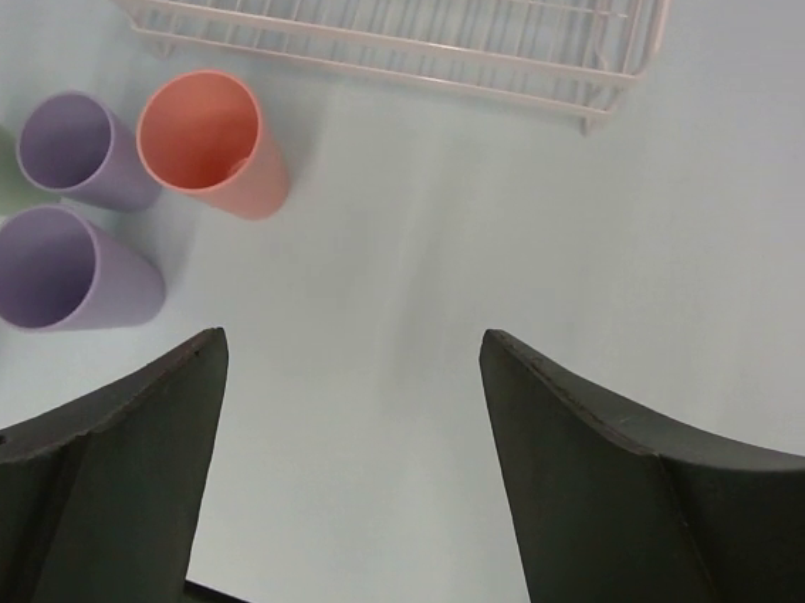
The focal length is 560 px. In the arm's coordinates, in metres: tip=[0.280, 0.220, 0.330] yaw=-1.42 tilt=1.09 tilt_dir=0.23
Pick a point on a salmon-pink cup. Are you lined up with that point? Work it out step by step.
Salmon-pink cup: pixel (206, 138)
Where the gripper would land if lowered vertically: (415, 375)
Offset right in the picture ~ -0.153 m
Offset up in the picture ~ 0.181 m
Picture right, in the arm's axes = (cos(yaw), sin(yaw)) = (cos(-1.42), sin(-1.42)) = (0.150, -0.989)
Picture up, in the arm's axes = (-sin(yaw), cos(yaw)) = (0.989, 0.150)
Move = offset right * picture right + offset up * picture up = -0.153 * (0.150, -0.989) + 0.181 * (0.989, 0.150) = (0.156, 0.178) m
New position = tip + move = (0.280, 0.220) + (0.156, 0.178) = (0.436, 0.398) m
Distance to move = sqrt(0.156**2 + 0.178**2) = 0.237 m
Lined up (within 0.02 m)? 0.237 >= 0.02, so no
